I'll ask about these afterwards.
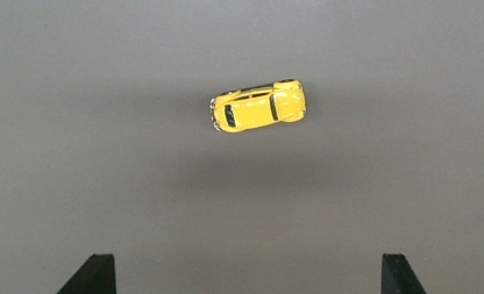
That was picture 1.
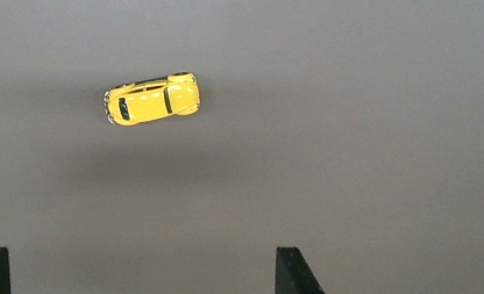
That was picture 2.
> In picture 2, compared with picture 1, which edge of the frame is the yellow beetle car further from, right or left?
right
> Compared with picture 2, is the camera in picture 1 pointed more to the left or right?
left
